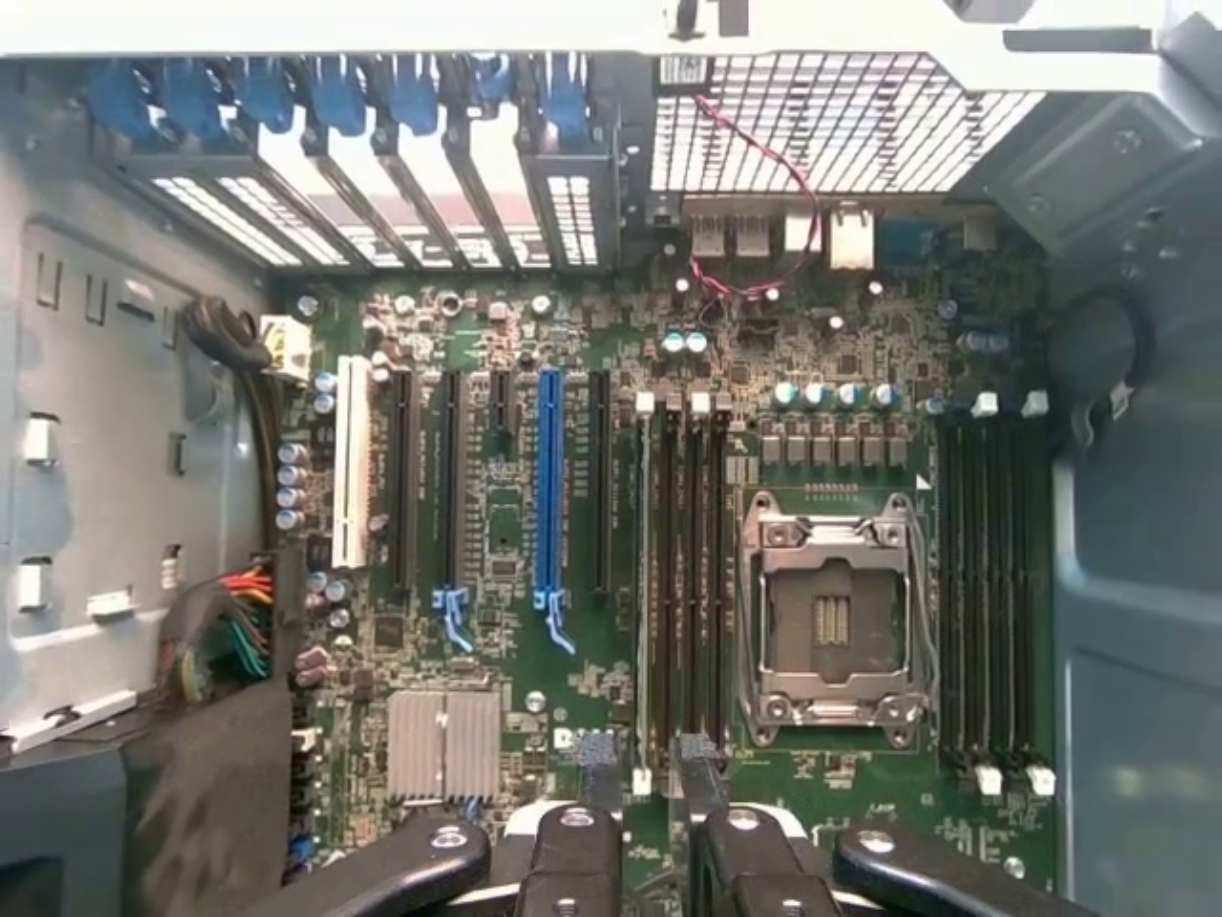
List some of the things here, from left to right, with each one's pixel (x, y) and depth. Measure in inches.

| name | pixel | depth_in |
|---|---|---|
| black cable | [209, 321] | 10.1 |
| multicolored wire bundle | [239, 604] | 10.9 |
| white expansion slot | [352, 467] | 12.0 |
| black memory slot | [403, 442] | 12.2 |
| black memory slot | [451, 488] | 12.2 |
| black expansion slot | [503, 411] | 12.2 |
| blue expansion slot | [548, 597] | 11.9 |
| green computer motherboard | [564, 476] | 12.4 |
| black memory slot | [602, 428] | 12.2 |
| black memory slot | [646, 650] | 12.0 |
| black memory slot | [667, 467] | 12.3 |
| black memory slot | [694, 667] | 12.1 |
| black memory slot | [715, 591] | 12.2 |
| black memory slot | [949, 444] | 12.2 |
| black memory slot | [970, 533] | 12.1 |
| black memory slot | [1001, 520] | 12.1 |
| black memory slot | [1032, 461] | 12.2 |
| black cable | [1083, 421] | 11.5 |

